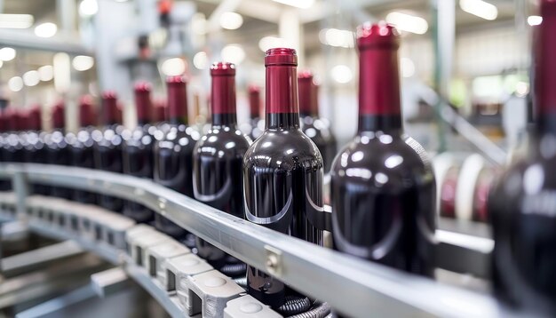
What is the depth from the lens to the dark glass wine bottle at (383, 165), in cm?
38.9
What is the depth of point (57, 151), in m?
1.365
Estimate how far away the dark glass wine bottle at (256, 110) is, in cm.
107.0
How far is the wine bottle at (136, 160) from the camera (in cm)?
97.9
